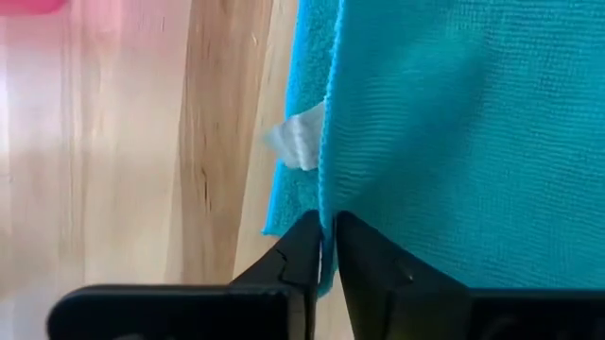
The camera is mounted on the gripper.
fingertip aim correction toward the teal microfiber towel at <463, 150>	Right: 4.8 centimetres, up: 2.5 centimetres
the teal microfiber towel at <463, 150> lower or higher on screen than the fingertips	Higher
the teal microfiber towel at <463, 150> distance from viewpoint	11.1 centimetres
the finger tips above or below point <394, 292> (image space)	Above
